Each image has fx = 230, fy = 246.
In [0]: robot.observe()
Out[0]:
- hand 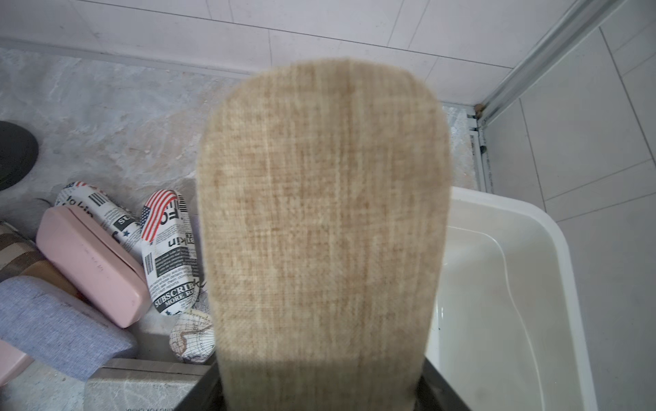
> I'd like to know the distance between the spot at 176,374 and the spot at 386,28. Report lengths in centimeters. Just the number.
55.0
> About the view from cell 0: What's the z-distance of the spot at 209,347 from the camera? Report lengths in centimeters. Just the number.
28.5
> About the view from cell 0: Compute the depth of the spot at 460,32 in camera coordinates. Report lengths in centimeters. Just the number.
37.8
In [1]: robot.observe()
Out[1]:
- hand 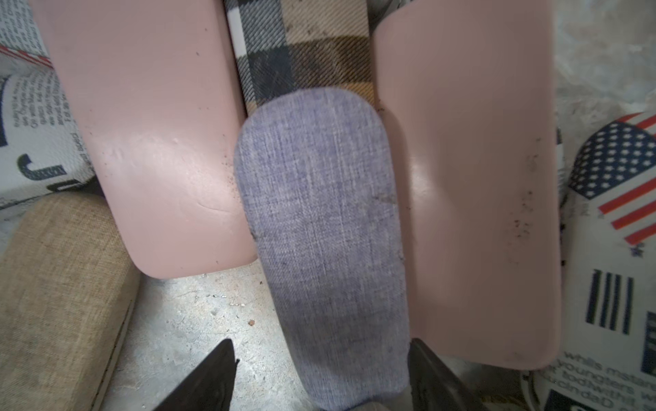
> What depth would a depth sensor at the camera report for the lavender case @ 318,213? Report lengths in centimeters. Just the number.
8.4
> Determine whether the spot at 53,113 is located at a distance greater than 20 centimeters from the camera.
no
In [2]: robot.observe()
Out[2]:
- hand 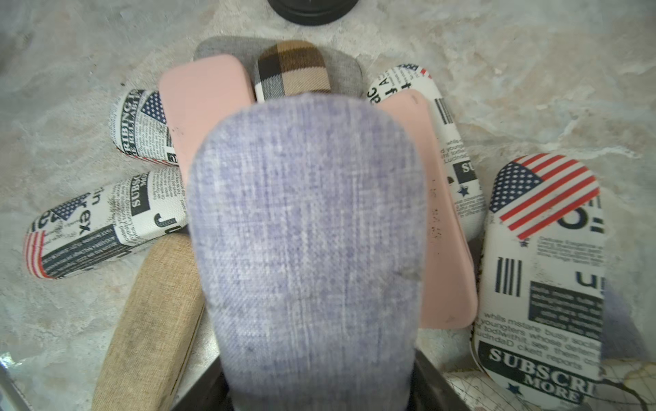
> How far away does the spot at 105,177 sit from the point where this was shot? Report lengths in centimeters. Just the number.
24.6
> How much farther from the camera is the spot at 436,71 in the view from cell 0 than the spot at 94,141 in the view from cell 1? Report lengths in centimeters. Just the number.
33.8
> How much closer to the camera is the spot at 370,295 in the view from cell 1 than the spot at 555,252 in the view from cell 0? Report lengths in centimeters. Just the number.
11.9
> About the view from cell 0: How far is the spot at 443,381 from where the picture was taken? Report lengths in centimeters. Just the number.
7.0
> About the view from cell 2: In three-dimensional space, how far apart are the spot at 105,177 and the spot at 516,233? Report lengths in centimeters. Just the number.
38.0
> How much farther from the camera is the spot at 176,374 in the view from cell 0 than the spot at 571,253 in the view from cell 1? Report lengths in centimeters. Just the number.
15.9
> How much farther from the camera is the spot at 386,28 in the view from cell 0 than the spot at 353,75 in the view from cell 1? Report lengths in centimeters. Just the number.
28.0
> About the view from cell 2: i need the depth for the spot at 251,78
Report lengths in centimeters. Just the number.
19.8
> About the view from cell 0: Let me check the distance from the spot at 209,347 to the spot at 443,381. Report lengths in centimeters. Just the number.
29.4
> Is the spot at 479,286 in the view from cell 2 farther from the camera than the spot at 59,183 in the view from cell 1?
yes
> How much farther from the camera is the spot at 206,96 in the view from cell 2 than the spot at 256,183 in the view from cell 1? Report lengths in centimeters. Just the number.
10.1
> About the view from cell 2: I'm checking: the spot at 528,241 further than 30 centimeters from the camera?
no
